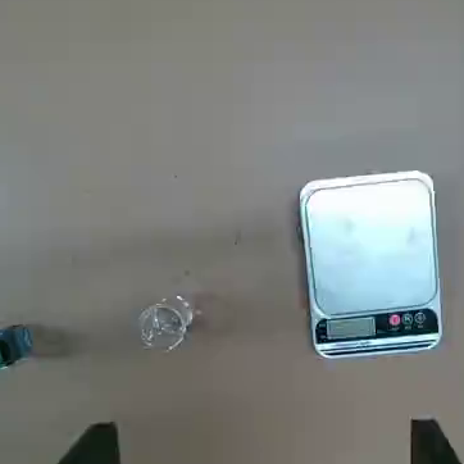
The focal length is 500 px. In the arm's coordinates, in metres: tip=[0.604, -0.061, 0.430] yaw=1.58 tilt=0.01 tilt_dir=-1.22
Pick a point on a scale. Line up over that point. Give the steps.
Scale: pixel (369, 227)
Going straight down, the gripper lands at: (293, 254)
Error right in the image ≈ 0.083 m
Error up in the image ≈ 0.031 m
Image right, in the arm's axes = (cos(yaw), sin(yaw)) = (cos(1.58), sin(1.58)) = (-0.009, 1.000)
Image up, in the arm's axes = (-sin(yaw), cos(yaw)) = (-1.000, -0.009)
Move = error right × image right + error up × image up = 0.083 × (-0.009, 1.000) + 0.031 × (-1.000, -0.009) = (-0.032, 0.083) m
New position = tip + move = (0.604, -0.061) + (-0.032, 0.083) = (0.572, 0.022) m
Length of the move = √((-0.032)² + 0.083²) = 0.089 m
Lined up already (within 0.02 m)? 0.089 ≥ 0.02, so no
